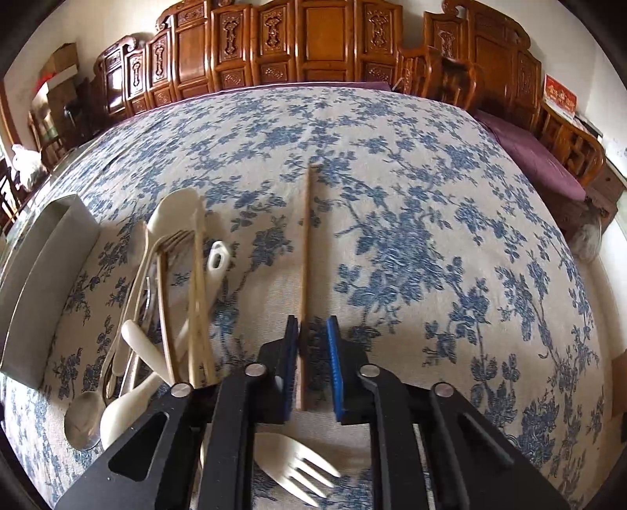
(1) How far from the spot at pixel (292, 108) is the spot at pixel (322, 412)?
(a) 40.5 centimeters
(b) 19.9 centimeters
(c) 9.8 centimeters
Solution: (a)
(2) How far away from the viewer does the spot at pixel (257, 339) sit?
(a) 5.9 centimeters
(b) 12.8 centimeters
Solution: (b)
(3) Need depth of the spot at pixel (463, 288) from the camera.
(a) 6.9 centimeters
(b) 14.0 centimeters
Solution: (b)
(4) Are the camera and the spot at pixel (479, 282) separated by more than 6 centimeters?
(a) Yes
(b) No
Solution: (a)
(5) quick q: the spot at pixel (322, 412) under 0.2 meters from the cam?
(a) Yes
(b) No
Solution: (a)
